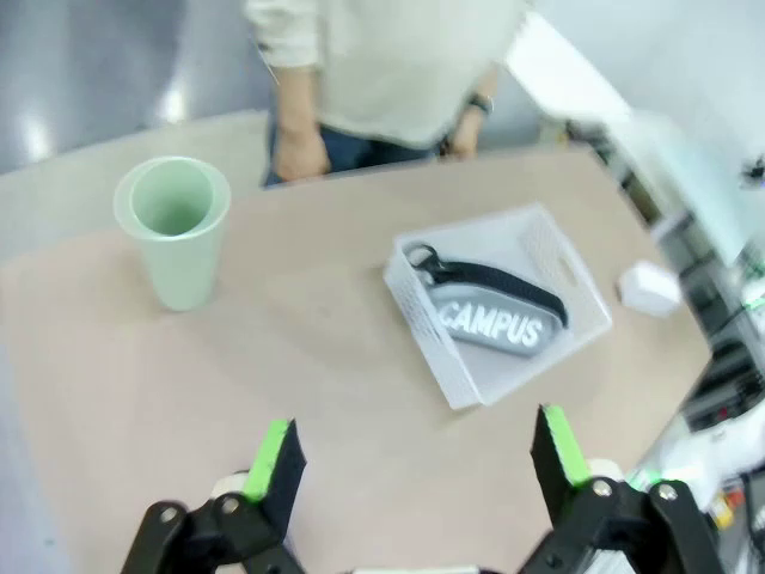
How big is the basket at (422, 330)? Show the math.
Physical size ≈ 21.6 cm
Opposite edges: (458, 222), (538, 374)
Apparent size = √((538 − 458)² + (374 − 222)²) = 172 px
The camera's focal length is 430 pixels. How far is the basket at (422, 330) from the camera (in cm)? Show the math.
Distance = focal length × physical size ÷ apparent size = 430 × 21.6 ÷ 172 = 54.0 cm
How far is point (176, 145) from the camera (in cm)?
160.5
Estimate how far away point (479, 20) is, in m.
0.55
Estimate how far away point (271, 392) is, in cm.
44.0
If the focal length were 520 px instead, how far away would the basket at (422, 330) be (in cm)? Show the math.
Distance = focal length × physical size ÷ apparent size = 520 × 21.6 ÷ 172 = 65.3 cm
